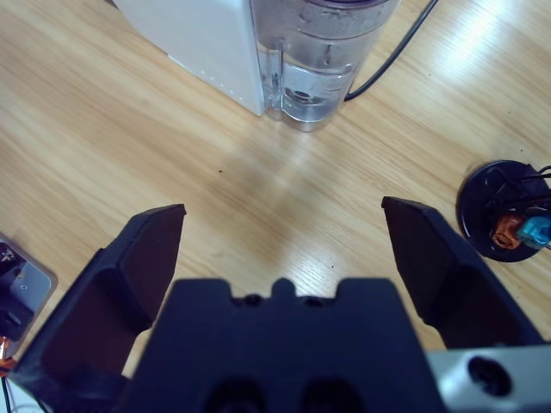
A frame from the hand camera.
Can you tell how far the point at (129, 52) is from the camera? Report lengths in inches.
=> 11.2
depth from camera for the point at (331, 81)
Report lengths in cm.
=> 19.0
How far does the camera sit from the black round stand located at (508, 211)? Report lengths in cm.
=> 24.7
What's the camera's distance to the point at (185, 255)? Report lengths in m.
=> 0.277
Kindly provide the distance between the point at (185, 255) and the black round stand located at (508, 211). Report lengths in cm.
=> 33.1
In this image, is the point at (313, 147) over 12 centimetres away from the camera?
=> Yes.
